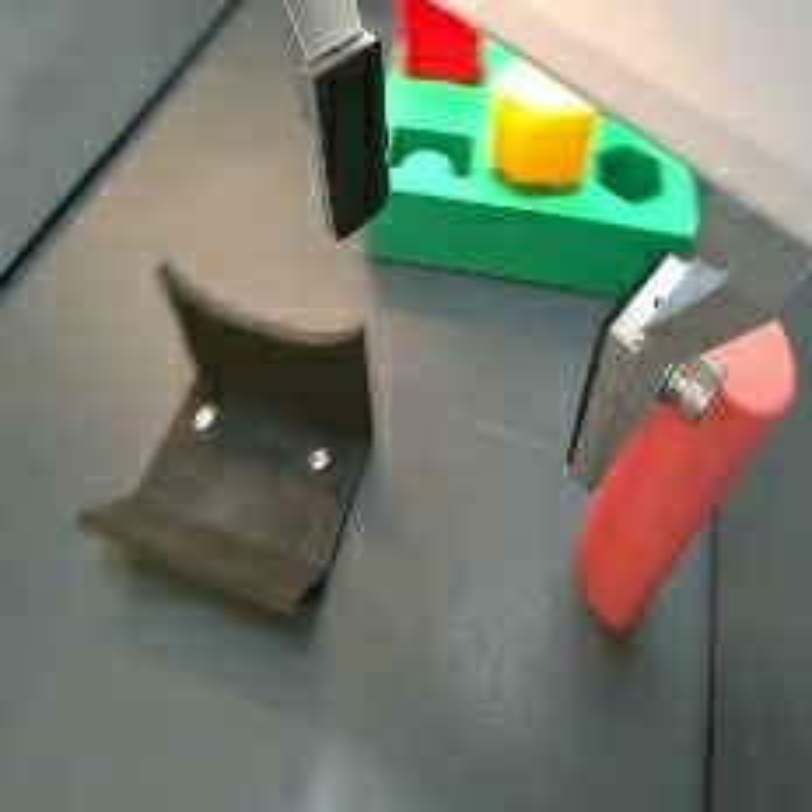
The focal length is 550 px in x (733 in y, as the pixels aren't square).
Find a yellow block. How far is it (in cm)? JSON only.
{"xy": [544, 134], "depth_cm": 33.9}
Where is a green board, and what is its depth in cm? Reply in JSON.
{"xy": [446, 208], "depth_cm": 37.4}
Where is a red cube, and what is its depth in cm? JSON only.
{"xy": [435, 43], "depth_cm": 41.4}
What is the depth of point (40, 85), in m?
0.42
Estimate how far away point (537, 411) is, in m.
0.35
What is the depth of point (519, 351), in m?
0.38
